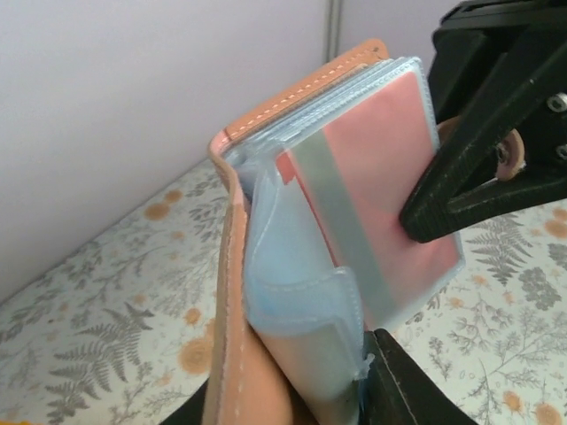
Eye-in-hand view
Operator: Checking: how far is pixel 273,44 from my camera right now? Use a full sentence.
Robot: Pixel 273,44 appears at a camera distance of 75.4 cm.
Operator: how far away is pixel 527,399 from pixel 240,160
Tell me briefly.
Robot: Straight-line distance, pixel 240,160 to pixel 527,399: 49.5 cm.
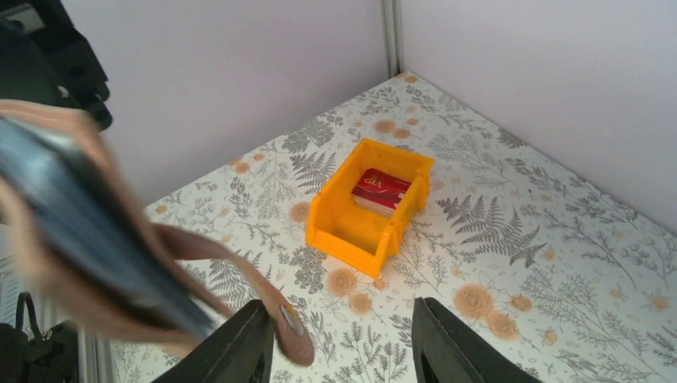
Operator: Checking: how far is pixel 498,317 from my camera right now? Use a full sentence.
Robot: Pixel 498,317 appears at a camera distance of 41.1 cm.
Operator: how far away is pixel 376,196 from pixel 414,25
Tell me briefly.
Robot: Straight-line distance, pixel 414,25 to pixel 376,196: 38.7 cm.
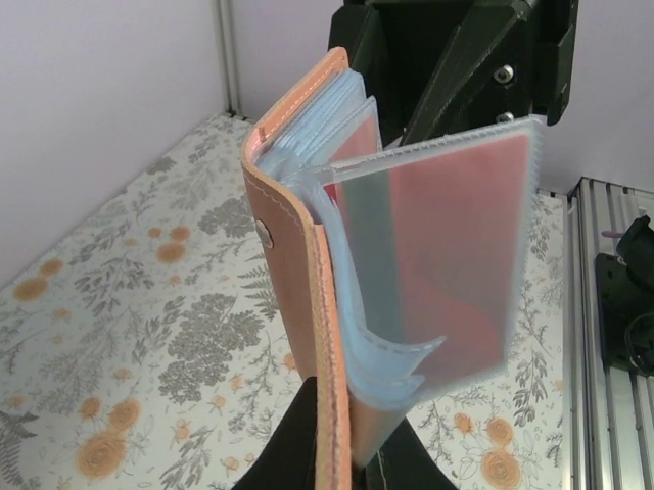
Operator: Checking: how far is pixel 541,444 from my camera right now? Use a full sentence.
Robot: Pixel 541,444 appears at a camera distance of 46.2 cm.
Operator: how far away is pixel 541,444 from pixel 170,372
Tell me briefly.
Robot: Straight-line distance, pixel 170,372 to pixel 541,444: 41.5 cm.
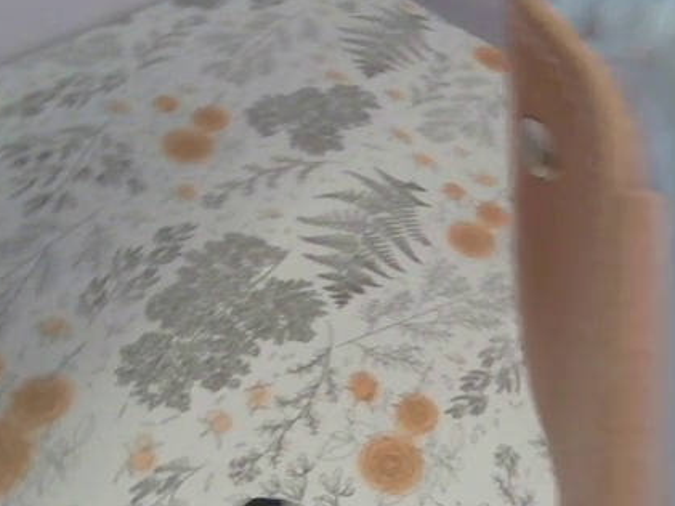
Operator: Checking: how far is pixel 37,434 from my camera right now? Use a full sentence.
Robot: Pixel 37,434 appears at a camera distance of 40.0 cm.
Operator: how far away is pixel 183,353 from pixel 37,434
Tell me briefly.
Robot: Straight-line distance, pixel 37,434 to pixel 183,353: 9.1 cm.
